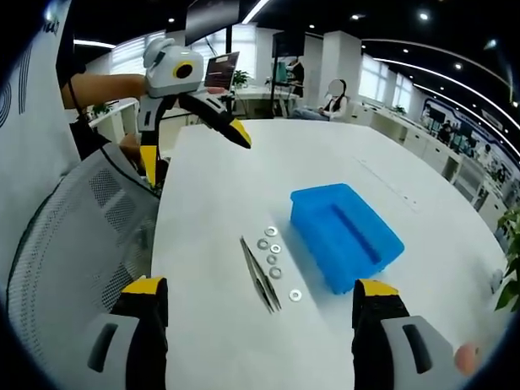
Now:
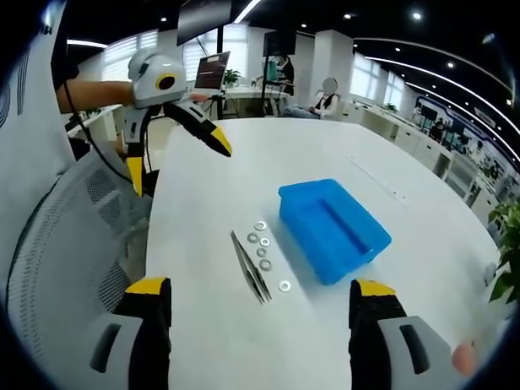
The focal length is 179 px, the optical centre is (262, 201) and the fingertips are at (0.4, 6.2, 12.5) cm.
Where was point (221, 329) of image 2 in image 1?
[228, 338]
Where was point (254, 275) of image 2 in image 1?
[264, 283]
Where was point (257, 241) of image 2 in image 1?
[267, 247]
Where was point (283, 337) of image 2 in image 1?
[291, 347]
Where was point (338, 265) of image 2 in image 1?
[350, 273]
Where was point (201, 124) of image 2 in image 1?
[219, 114]
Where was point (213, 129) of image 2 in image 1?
[231, 119]
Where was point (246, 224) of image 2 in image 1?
[257, 229]
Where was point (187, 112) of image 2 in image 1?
[204, 103]
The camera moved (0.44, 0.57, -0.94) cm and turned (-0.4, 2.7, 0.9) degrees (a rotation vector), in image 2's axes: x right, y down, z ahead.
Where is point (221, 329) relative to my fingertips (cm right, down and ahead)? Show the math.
In image 1: (228, 338)
Lens distortion: too large to triangulate
Estimated depth ~ 16.0 cm
Right of the camera ~ -4.7 cm
Down from the camera ~ 14.4 cm
From the fingertips = (right, down, depth) - fingertips = (-4.7, 14.4, 16.0) - (0.4, 6.2, 12.5) = (-5.1, 8.2, 3.5) cm
Between the fingers? no
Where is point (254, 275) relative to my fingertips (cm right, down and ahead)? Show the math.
In image 1: (264, 283)
Lens distortion: small
With the camera's turn undone = (264, 283) rotated by (0.4, -2.7, -0.9) degrees = (257, 282)
Shift in y = 282 - 275 = 7 px, too small to triangulate
Estimated depth ~ 22.2 cm
Right of the camera ~ -1.1 cm
Down from the camera ~ 9.8 cm
From the fingertips = (right, down, depth) - fingertips = (-1.1, 9.8, 22.2) - (0.4, 6.2, 12.5) = (-1.5, 3.6, 9.7) cm
Between the fingers? no
